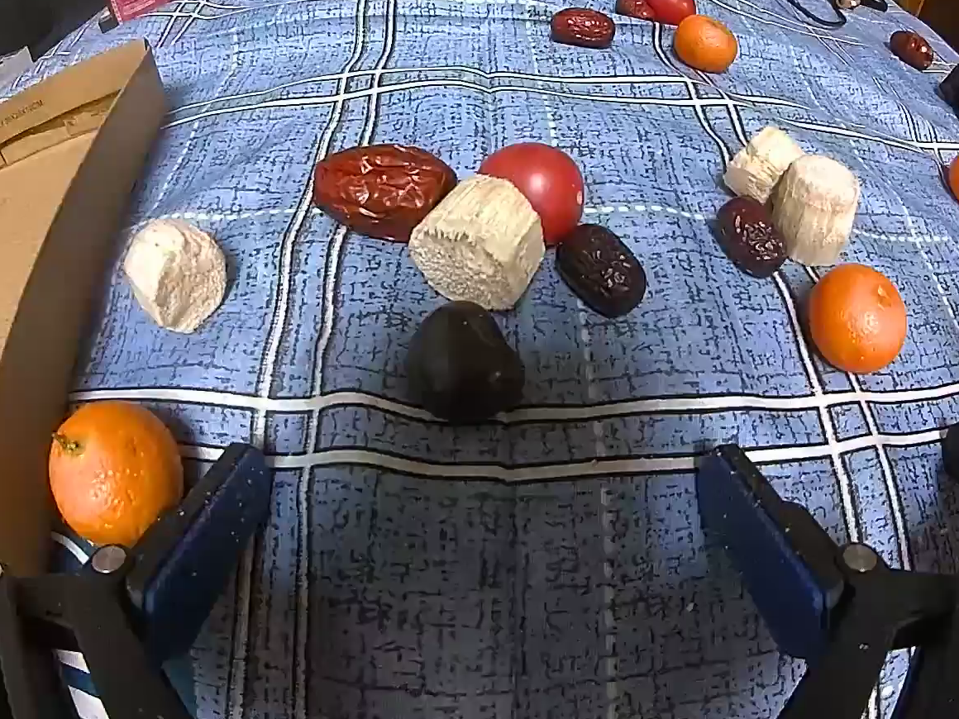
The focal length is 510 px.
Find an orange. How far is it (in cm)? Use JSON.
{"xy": [857, 311], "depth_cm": 11.1}
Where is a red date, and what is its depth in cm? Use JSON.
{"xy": [379, 192], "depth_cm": 14.0}
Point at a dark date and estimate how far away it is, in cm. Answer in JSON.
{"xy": [595, 263], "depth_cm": 13.3}
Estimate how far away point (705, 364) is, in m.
0.126
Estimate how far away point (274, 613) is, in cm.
8.8
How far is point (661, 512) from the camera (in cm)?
10.4
